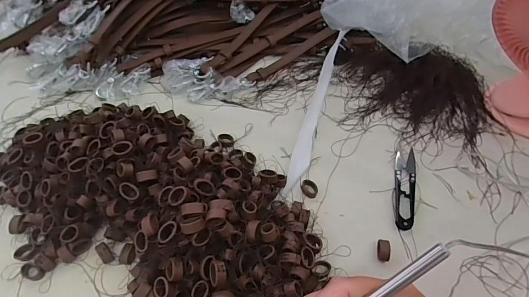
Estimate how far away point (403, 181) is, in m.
0.359
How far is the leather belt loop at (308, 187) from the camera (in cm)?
36.8
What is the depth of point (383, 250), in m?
0.321
